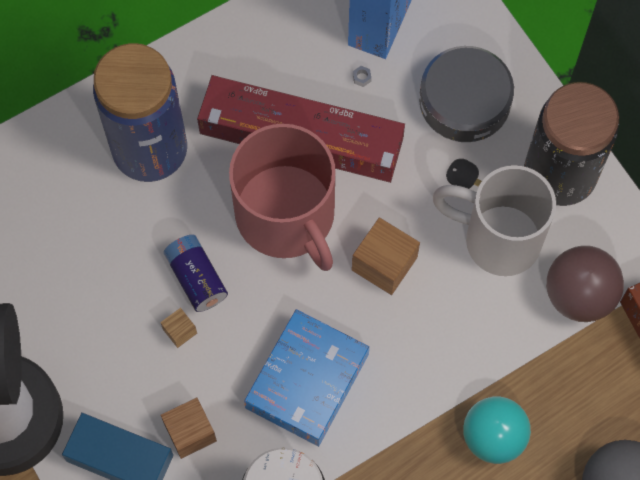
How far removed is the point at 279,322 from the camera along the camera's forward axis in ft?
4.720

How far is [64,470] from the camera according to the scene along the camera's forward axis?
1394mm

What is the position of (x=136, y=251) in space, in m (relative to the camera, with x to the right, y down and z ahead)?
(-0.164, 0.010, 1.461)

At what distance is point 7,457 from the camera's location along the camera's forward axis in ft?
4.470

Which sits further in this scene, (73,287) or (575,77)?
(575,77)

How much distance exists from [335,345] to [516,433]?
17.2 centimetres

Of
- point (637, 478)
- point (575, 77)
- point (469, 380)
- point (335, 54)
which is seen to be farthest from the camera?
point (575, 77)

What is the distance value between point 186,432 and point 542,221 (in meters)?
0.361

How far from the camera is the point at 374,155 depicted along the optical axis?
4.767 feet

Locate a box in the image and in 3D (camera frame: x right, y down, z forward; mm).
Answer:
(115,451), at (-172, 178, 1369)

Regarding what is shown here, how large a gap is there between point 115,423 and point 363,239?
267 millimetres

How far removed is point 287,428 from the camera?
1397 millimetres

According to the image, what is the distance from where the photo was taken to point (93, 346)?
1431mm

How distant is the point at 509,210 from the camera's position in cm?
147.0

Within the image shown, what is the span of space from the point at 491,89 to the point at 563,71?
111.0 cm

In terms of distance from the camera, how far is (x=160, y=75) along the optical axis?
1.351 metres

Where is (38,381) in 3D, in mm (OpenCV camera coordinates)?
(-239, 120, 1385)

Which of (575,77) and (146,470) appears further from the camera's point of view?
(575,77)
